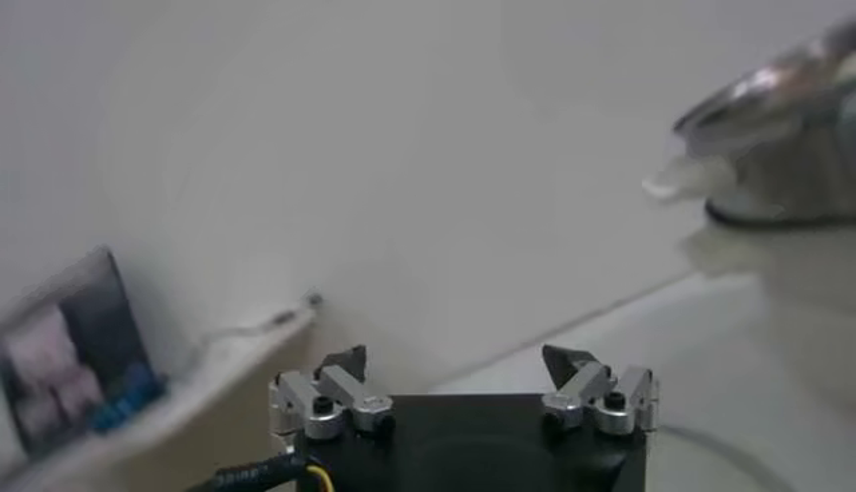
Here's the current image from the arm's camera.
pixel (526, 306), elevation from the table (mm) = 56
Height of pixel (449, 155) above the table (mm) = 305
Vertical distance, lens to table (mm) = 263
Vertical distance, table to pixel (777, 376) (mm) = 0
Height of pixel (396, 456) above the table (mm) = 207
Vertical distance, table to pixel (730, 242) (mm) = 141
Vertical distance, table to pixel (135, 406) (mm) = 217
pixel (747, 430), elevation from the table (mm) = 0
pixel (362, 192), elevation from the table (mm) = 321
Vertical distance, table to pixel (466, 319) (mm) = 76
